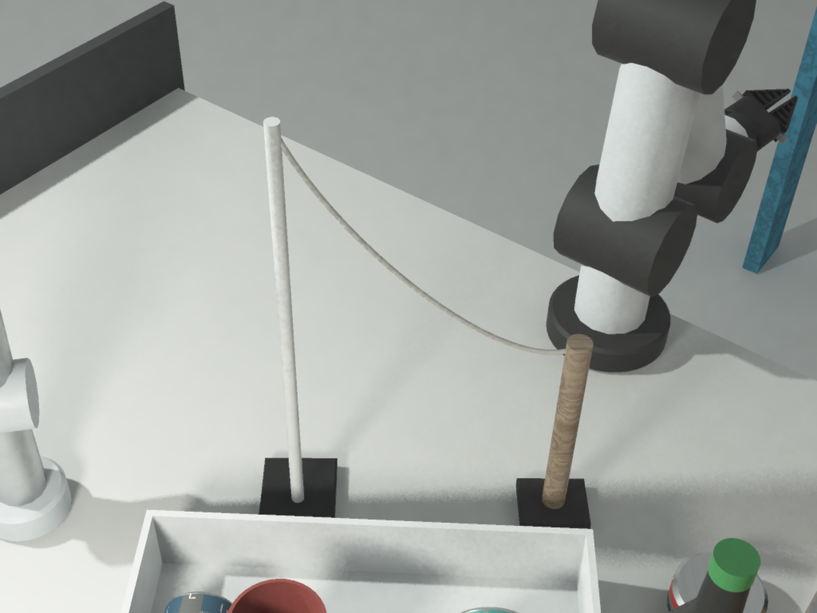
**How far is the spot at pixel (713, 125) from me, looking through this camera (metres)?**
1.2 metres

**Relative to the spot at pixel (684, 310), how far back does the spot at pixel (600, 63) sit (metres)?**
0.8 metres

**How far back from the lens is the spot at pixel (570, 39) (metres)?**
3.5 metres

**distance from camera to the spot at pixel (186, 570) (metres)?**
1.1 metres

